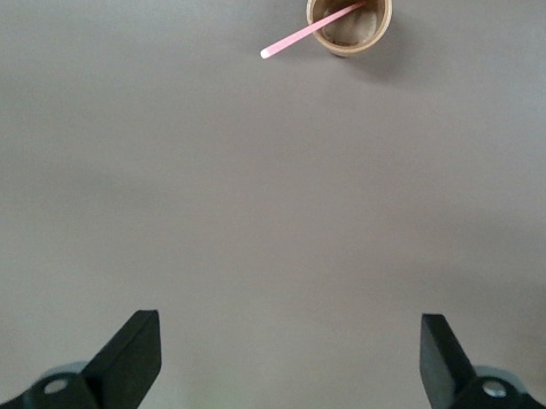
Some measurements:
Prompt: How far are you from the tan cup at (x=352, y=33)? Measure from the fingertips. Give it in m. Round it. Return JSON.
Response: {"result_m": 0.44}

